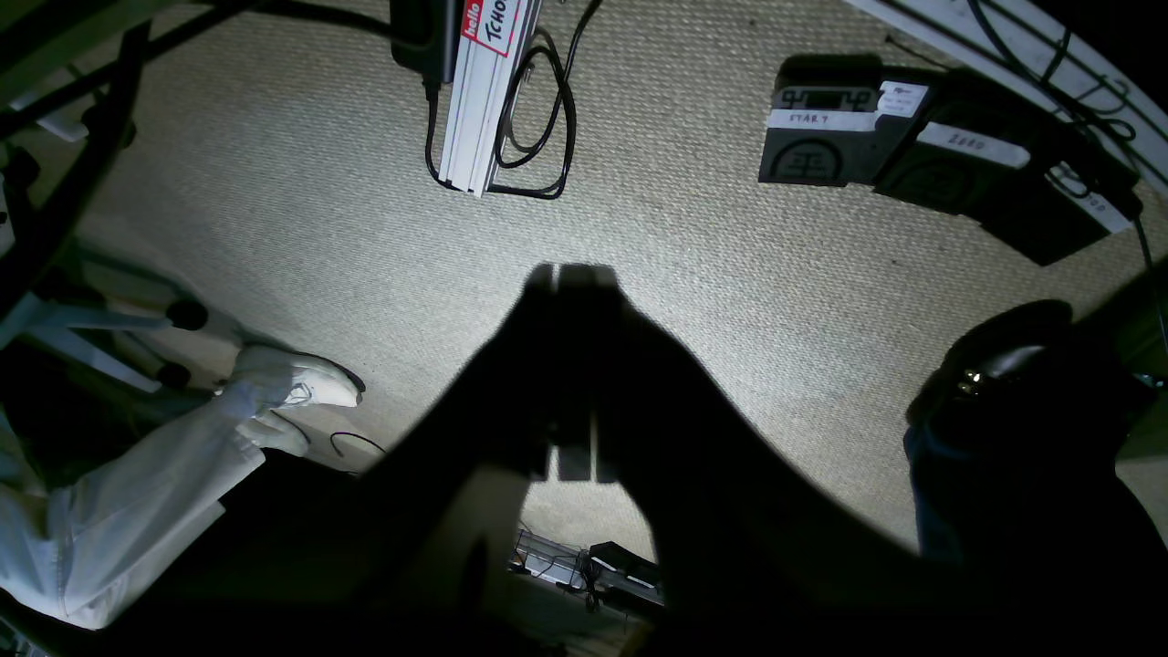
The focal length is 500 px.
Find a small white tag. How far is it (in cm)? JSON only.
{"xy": [943, 135], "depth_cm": 47.7}
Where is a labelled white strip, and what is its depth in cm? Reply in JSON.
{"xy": [797, 119], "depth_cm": 50.1}
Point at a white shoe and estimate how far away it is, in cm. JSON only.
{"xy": [286, 380], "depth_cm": 115.0}
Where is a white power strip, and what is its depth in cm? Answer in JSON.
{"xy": [484, 28], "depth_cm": 48.9}
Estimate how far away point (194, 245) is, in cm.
95.9
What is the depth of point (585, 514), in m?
1.408
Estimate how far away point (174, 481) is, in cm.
102.9
